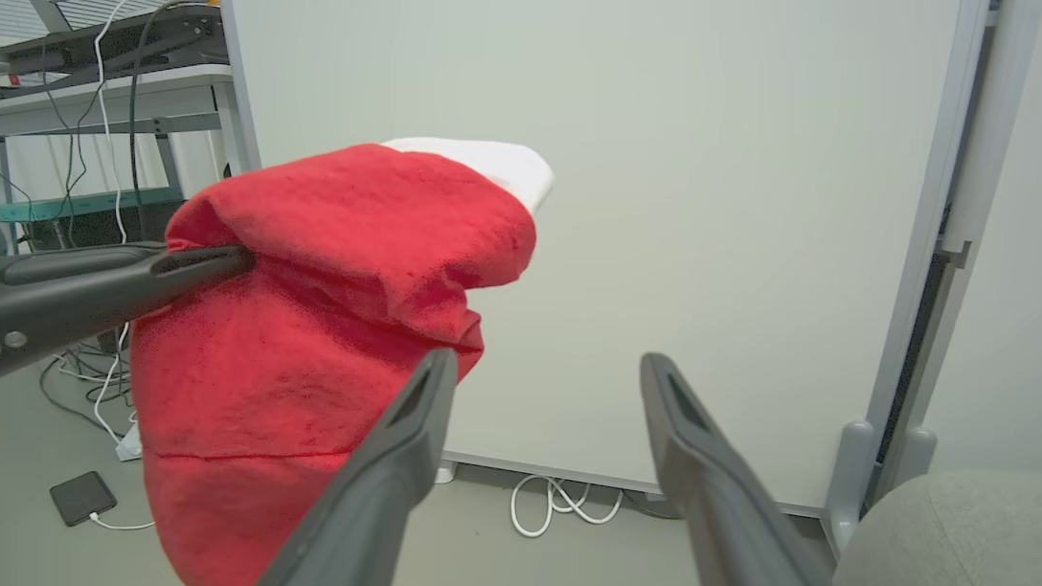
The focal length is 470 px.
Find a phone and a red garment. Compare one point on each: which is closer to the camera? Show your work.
Phone: at (81, 496), depth ≈ 89.9 cm
Red garment: at (273, 360), depth ≈ 14.6 cm
Compare the depths: 14.6 < 89.9
Closer to the camera: red garment
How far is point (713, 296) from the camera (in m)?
0.66
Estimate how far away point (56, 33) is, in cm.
87.2
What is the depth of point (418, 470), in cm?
8.4
